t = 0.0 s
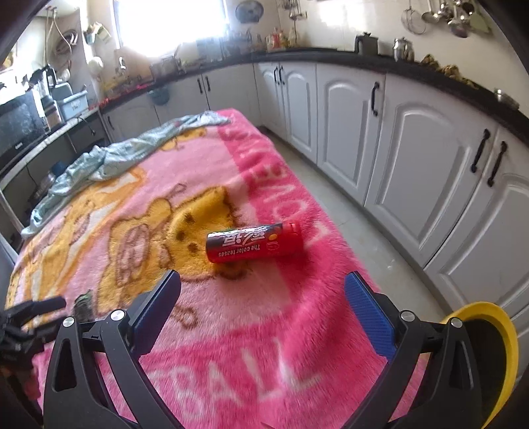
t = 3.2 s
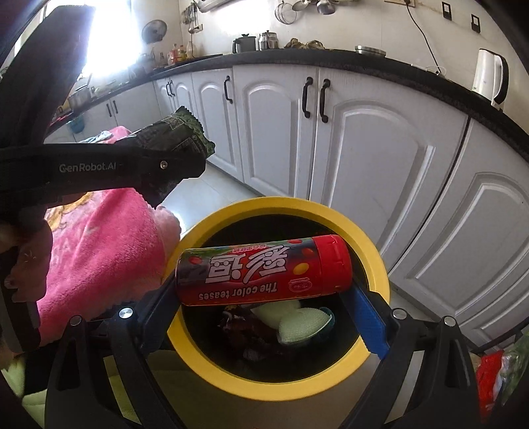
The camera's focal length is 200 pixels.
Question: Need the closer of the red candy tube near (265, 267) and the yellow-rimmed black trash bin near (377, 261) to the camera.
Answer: Looks like the red candy tube.

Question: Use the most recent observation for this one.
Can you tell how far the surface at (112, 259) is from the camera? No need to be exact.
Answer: 0.18 metres, roughly.

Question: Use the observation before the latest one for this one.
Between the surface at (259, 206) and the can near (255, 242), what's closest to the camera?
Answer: the can near (255, 242)

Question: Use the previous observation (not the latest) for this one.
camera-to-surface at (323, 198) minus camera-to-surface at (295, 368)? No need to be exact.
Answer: By about 0.96 metres.

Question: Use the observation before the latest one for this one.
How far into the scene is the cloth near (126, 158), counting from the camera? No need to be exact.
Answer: 0.41 metres or so.

